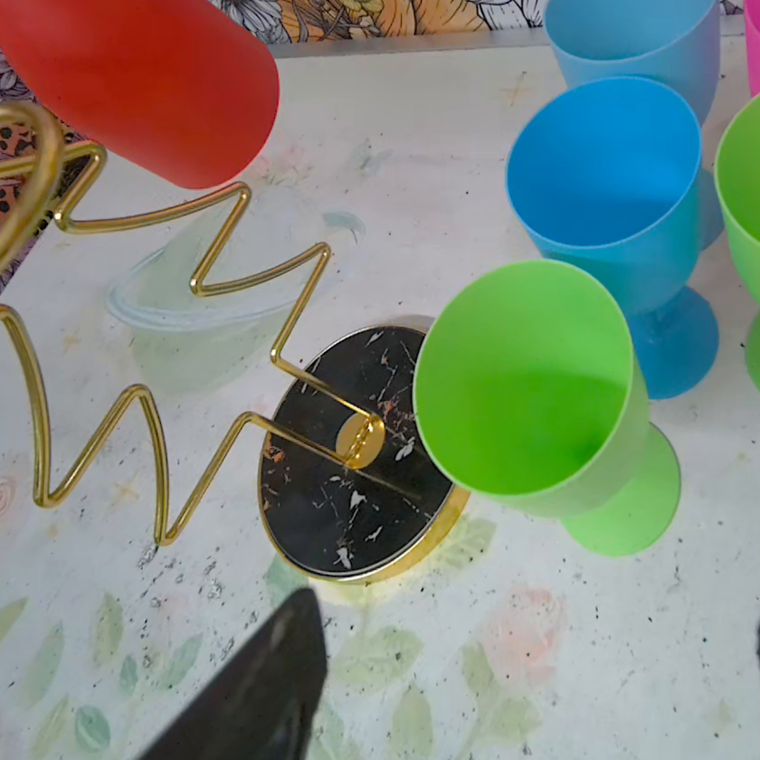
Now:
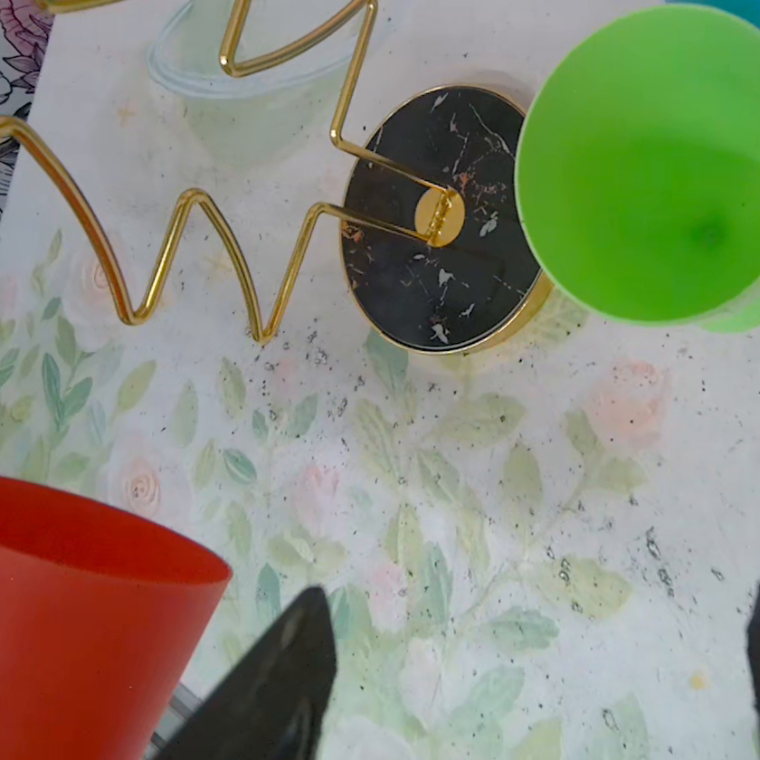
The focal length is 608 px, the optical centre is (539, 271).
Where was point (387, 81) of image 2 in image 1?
[329, 321]
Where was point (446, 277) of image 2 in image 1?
[358, 499]
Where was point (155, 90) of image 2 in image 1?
[106, 321]
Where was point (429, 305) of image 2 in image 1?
[337, 528]
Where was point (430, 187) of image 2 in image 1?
[355, 412]
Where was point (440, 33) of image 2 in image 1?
[381, 283]
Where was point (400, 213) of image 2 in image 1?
[323, 435]
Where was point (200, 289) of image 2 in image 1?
[101, 514]
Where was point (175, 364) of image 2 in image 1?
[49, 603]
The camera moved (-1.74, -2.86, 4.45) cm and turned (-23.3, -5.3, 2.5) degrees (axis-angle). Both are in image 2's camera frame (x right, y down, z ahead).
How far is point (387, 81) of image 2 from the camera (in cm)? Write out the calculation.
In image 1: (329, 321)
Lens distortion: small, but non-square pixels can throw off triangulation
Estimated depth ~ 42.2 cm
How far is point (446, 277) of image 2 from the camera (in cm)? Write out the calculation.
In image 1: (358, 499)
Lens distortion: small, but non-square pixels can throw off triangulation
Estimated depth ~ 36.0 cm
